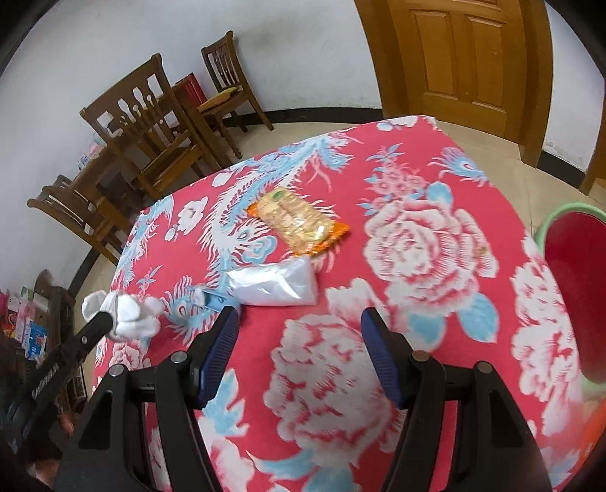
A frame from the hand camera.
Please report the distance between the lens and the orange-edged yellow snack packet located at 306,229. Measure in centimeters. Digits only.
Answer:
20.2
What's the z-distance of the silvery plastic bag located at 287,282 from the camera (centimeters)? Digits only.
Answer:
16.3
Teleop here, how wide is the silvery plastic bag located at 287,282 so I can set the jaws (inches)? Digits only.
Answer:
1.3
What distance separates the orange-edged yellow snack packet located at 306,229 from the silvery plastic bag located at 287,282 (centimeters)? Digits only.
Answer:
5.8
